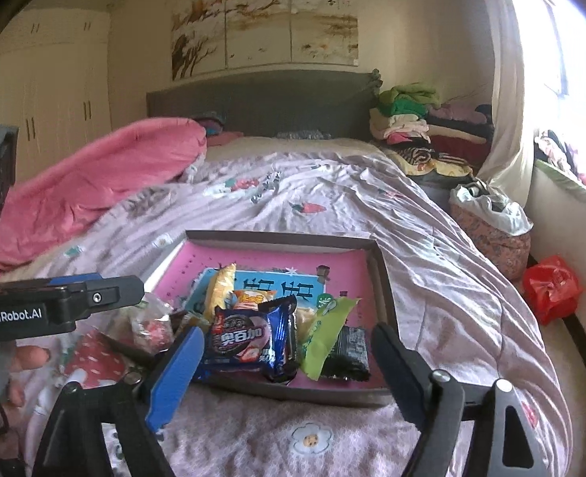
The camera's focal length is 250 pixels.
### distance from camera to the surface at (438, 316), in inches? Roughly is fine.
approximately 9 in

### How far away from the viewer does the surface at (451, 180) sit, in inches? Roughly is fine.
approximately 52 in

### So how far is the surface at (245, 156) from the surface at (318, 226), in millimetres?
approximately 639 mm

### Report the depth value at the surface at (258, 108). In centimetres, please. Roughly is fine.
approximately 186 cm

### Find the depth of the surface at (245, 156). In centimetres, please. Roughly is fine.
approximately 96 cm

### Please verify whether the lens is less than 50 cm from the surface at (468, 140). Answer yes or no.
no

